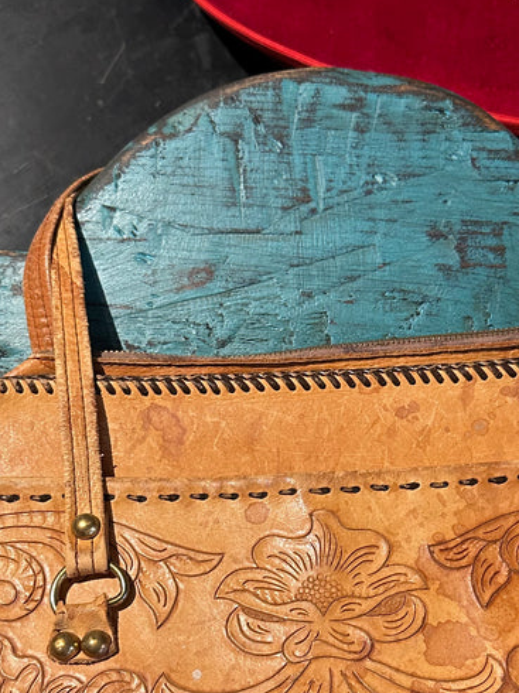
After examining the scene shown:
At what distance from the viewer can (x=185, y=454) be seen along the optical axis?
0.54 meters

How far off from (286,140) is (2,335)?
7.9 inches

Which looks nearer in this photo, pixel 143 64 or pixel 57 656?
pixel 57 656

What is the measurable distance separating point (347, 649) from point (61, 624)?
139mm

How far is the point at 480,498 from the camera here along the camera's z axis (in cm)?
51

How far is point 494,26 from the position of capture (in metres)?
0.93

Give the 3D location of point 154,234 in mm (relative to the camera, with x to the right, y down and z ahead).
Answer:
(-59, -63, 621)

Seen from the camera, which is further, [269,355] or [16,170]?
[16,170]

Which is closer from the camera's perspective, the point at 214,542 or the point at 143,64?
the point at 214,542

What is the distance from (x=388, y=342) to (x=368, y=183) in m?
0.11

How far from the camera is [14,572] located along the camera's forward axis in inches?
20.5

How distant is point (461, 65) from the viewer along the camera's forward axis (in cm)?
93

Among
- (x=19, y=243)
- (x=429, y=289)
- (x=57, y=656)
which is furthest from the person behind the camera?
(x=19, y=243)

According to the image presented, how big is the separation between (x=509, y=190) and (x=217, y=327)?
0.19m

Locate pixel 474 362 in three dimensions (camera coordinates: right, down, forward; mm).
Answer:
(112, 8, 544)

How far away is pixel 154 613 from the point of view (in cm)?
51

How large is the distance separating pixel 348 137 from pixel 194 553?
26 centimetres

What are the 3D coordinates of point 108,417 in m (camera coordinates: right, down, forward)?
(-0.08, 0.04, 0.55)

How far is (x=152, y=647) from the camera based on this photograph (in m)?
0.50

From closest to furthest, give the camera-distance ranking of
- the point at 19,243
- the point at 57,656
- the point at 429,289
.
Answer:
the point at 57,656, the point at 429,289, the point at 19,243

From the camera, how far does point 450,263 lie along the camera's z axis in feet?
2.02

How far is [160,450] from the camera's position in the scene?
21.4 inches

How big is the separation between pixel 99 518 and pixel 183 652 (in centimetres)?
8
